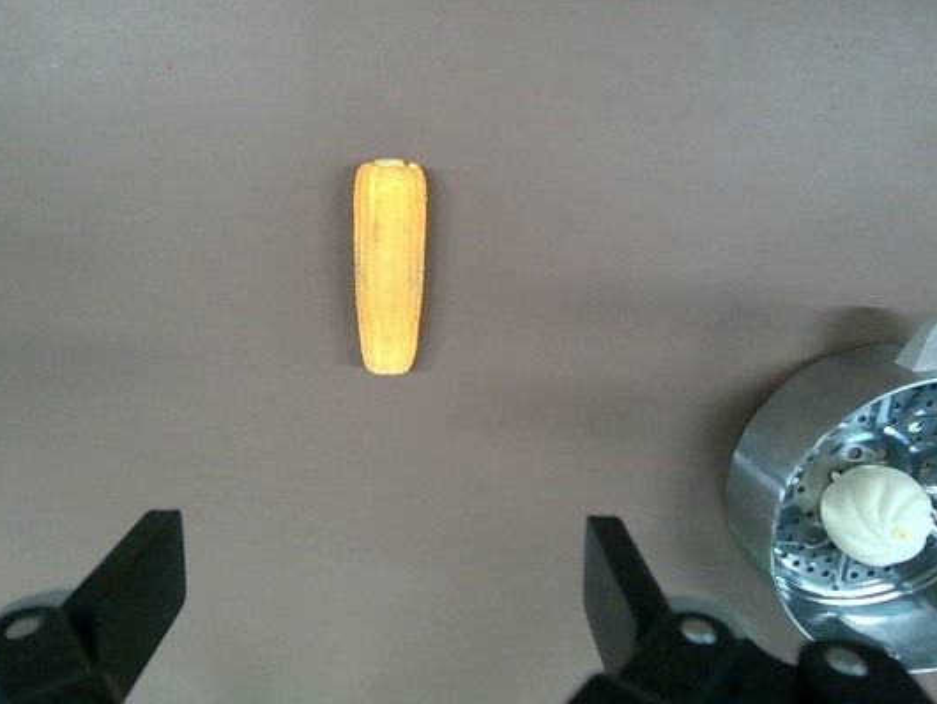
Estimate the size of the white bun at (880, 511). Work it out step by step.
Physical span ≈ 7.8 cm
Endpoints: (842, 550), (913, 479)
Span in pixels = √((913 − 842)² + (550 − 479)²) = 100 px
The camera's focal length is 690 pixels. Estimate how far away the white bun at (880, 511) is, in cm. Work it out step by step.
Depth = focal length × physical span / span in pixels = 690 × 7.8 / 100 = 53.8 cm
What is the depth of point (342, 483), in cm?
55.6
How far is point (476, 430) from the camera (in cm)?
54.8
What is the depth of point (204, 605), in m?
0.578
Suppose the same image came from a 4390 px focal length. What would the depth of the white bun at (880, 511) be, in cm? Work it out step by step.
Depth = focal length × physical span / span in pixels = 4390 × 7.8 / 100 = 342.4 cm
